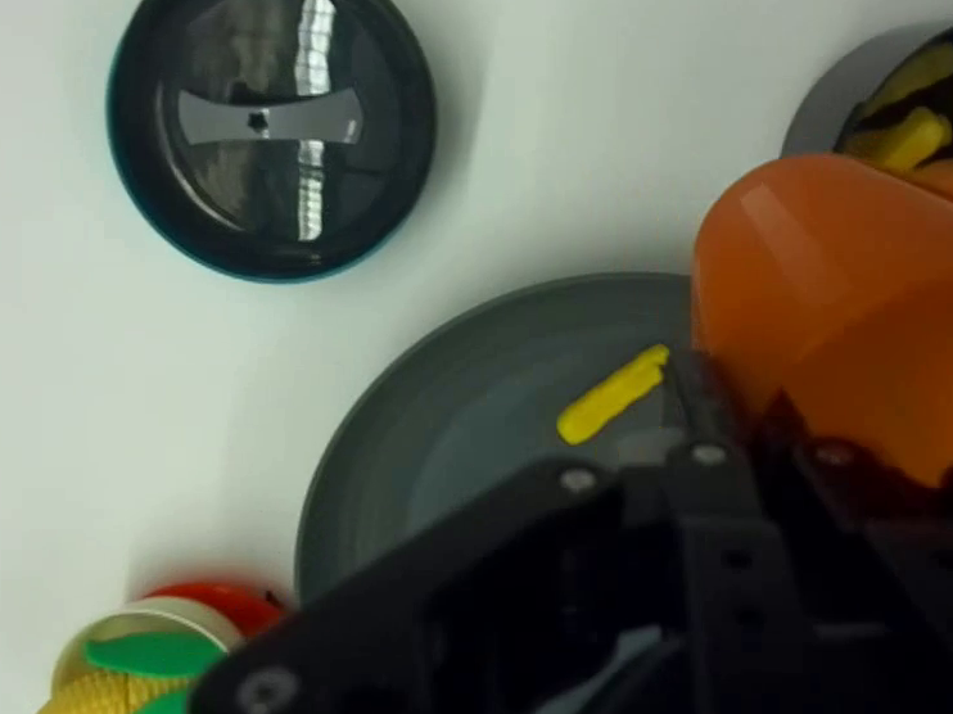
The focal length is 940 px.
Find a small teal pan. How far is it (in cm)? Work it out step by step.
Position in the image: (270, 89)
Opposite edges: (116, 60), (417, 43)
Size in pixels = sqrt((417 - 116)^2 + (60 - 43)^2) = 301 px
True size: about 10.6 cm
Depth = focal length * true size / size in pixels = 940 * 10.6 / 301 = 33.1 cm
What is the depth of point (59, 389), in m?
0.382
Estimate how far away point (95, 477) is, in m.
0.391
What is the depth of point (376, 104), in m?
0.327
